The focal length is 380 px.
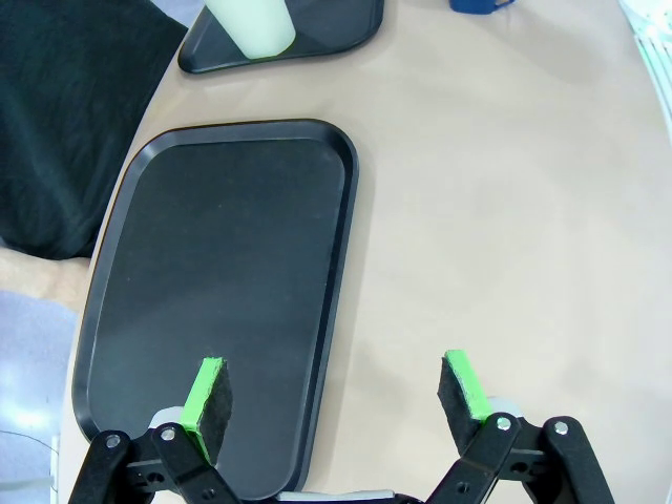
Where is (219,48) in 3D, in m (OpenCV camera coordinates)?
(-0.148, -0.269, 0.421)

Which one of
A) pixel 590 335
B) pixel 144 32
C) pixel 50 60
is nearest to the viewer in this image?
pixel 590 335

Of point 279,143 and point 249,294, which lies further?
point 279,143

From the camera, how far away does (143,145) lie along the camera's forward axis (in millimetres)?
403

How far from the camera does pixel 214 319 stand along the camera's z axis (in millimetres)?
309

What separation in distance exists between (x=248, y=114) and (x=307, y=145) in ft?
0.287

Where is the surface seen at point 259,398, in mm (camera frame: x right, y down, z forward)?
(-59, 109, 280)

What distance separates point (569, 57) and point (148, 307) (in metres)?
0.495

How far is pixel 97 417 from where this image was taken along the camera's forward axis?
1.025 ft

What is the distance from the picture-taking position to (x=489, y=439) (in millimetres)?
86

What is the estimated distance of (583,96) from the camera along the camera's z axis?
28.8 cm

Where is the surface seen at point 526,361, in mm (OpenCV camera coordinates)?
(138, 74, 244)

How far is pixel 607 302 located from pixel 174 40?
612 mm

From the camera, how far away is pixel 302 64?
0.377m

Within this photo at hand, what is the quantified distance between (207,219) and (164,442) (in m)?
0.277

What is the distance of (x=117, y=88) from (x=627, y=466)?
66.0cm

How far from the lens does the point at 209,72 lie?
1.350ft

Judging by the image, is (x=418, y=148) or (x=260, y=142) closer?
(x=418, y=148)

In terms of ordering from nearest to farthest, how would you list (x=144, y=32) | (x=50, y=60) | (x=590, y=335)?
(x=590, y=335)
(x=50, y=60)
(x=144, y=32)

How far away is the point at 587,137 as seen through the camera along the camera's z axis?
0.908ft

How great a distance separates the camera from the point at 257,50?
1.225 feet

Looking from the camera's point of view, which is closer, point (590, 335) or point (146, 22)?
point (590, 335)

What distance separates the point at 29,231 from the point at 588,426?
604 mm
